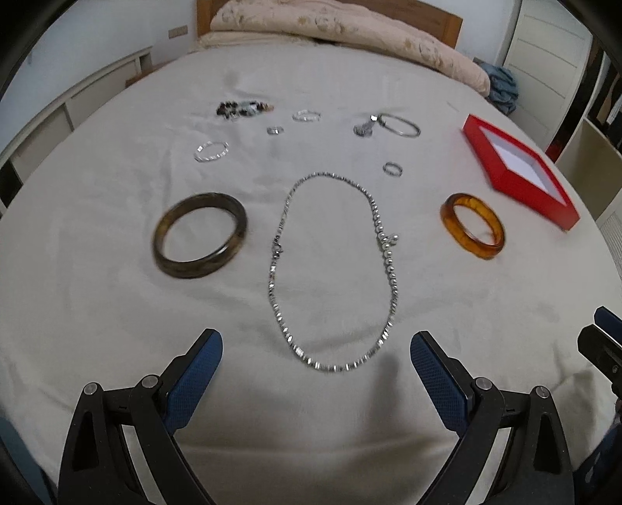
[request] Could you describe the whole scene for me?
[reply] Several pieces of jewelry, including a silver-coloured necklace, bangles and smaller rings or bracelets, are spread out on a bed with a white sheet. A red-edged box sits to the right, and folded patterned bedding lies near a wooden headboard at the back. Two dark gripper fingers with blue pads reach in from the bottom of the view.
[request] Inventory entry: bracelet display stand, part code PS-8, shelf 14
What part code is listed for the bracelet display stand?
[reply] PS-8
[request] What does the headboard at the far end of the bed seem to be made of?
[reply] It seems to be made of wood.
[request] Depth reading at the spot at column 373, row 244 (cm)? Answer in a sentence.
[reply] The distance from the camera to the spot at column 373, row 244 is 16.3 cm.
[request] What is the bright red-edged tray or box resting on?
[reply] It is resting on the white sheet covering the bed.
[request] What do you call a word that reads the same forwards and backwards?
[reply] A palindrome
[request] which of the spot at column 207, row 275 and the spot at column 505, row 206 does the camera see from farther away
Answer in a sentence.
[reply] Of the spot at column 207, row 275 and the spot at column 505, row 206, the one with the larger depth is the spot at column 505, row 206.
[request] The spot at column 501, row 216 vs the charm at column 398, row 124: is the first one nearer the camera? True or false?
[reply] True
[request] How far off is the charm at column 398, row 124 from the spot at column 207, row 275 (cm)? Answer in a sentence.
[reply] Going straight from the spot at column 207, row 275 to the charm at column 398, row 124 covers 31.5 cm.
